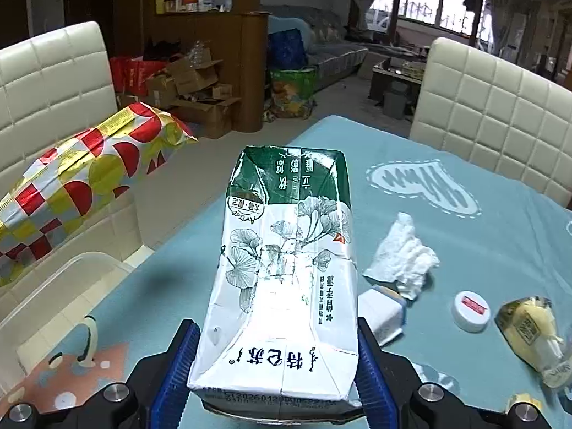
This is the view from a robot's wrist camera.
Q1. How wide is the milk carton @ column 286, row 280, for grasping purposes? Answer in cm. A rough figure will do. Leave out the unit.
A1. 5

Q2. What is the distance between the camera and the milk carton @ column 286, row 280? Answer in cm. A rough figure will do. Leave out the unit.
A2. 12

